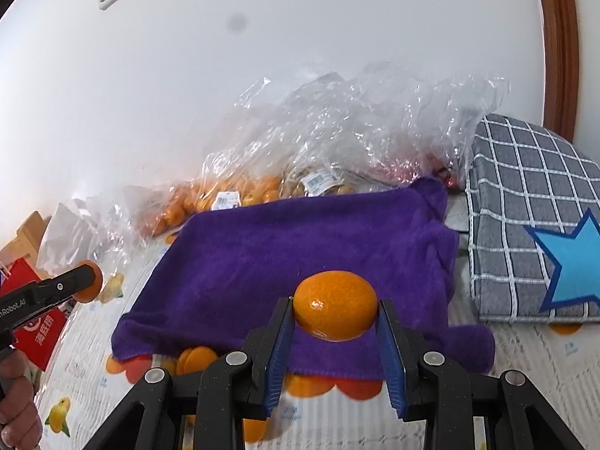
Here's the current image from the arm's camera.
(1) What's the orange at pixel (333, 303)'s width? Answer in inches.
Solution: 1.4 inches
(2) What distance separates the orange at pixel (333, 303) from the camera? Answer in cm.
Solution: 10.5 centimeters
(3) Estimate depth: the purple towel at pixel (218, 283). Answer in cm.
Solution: 31.1 centimeters
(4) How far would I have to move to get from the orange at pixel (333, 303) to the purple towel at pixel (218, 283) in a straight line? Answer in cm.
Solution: 25.1 centimeters
